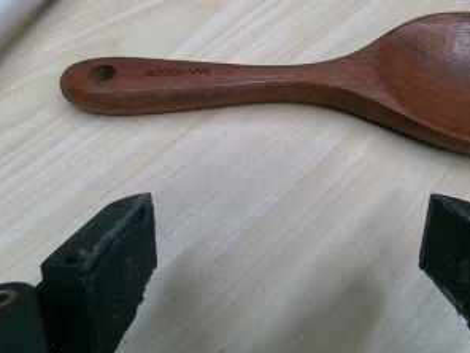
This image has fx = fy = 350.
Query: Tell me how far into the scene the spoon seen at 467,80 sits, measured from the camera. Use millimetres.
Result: about 154 mm
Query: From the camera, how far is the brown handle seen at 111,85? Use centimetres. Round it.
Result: about 13 cm
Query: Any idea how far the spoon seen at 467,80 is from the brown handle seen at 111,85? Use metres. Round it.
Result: about 0.15 m
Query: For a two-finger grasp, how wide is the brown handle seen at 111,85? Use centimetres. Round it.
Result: about 2 cm
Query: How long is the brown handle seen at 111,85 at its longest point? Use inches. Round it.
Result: about 4 in
